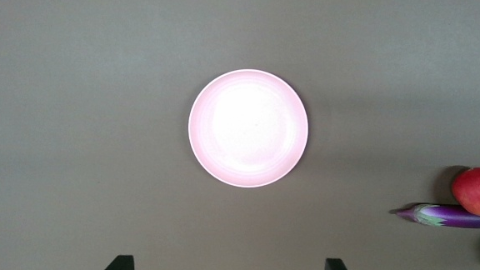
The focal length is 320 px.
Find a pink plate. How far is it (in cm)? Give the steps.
Location: (248, 127)
Edge pixels: (187, 128), (308, 128)
Apparent size = 308 − 187 = 121 px
Real size ≈ 20.6 cm
Distance = focal length × real size ÷ apparent size = 320 × 20.6 ÷ 121 = 54.5 cm
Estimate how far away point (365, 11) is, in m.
0.513
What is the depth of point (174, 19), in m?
0.523
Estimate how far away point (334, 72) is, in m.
0.537
